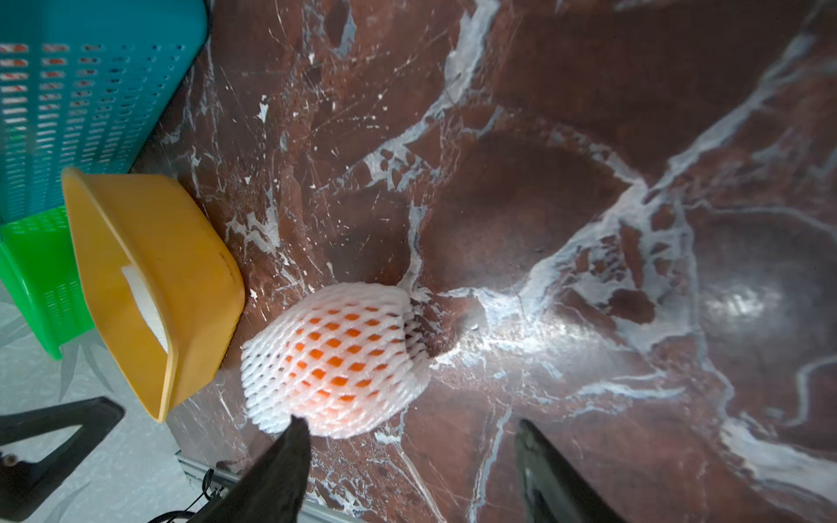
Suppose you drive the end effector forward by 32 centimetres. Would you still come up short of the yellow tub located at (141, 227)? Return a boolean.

false

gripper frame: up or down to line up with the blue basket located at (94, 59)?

up

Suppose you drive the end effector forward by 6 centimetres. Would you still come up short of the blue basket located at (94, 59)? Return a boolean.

true

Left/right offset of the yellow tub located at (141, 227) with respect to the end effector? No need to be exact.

19 centimetres left

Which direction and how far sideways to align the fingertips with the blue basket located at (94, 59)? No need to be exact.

17 centimetres left

